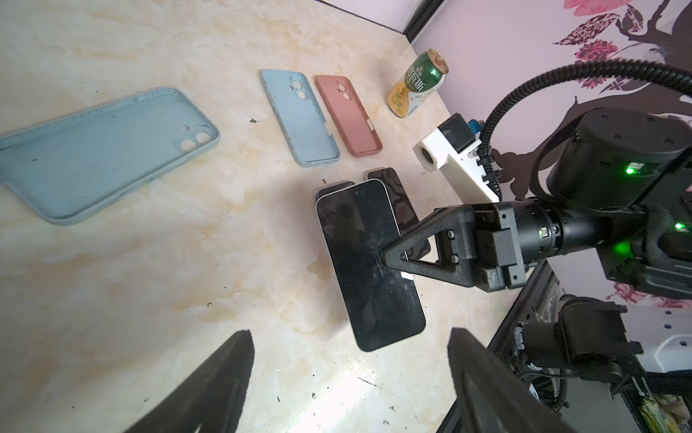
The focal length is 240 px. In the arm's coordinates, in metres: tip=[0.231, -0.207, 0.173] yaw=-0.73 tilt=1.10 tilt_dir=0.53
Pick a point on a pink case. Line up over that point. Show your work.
Pink case: at (354, 125)
Going straight down, the gripper lands at: (253, 356)
Error right in the image ≈ 0.102 m
Error up in the image ≈ 0.324 m
Image right, in the arm's axes = (cos(yaw), sin(yaw)) = (cos(-0.73), sin(-0.73)) = (0.745, -0.667)
Image up, in the arm's axes = (-sin(yaw), cos(yaw)) = (0.667, 0.745)
Move = error right * image right + error up * image up = 0.102 * (0.745, -0.667) + 0.324 * (0.667, 0.745) = (0.292, 0.173) m
New position = tip + move = (0.231, -0.207) + (0.292, 0.173) = (0.523, -0.034) m
Length of the move = sqrt(0.292^2 + 0.173^2) = 0.339 m
Lined up to begin with (within 0.02 m)? 0.339 >= 0.02, so no
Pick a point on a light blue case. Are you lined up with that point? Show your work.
Light blue case: at (287, 84)
Going straight down, the gripper lands at: (253, 356)
Error right in the image ≈ -0.020 m, ignoring height (the point only appears right of the landing spot because of the viewpoint)
Error up in the image ≈ 0.333 m
Image right, in the arm's axes = (cos(yaw), sin(yaw)) = (cos(-0.73), sin(-0.73)) = (0.745, -0.667)
Image up, in the arm's axes = (-sin(yaw), cos(yaw)) = (0.667, 0.745)
Move = error right * image right + error up * image up = -0.020 * (0.745, -0.667) + 0.333 * (0.667, 0.745) = (0.207, 0.261) m
New position = tip + move = (0.231, -0.207) + (0.207, 0.261) = (0.438, 0.054) m
Length of the move = sqrt(0.207^2 + 0.261^2) = 0.333 m
Lined up (within 0.02 m)? 0.333 >= 0.02, so no
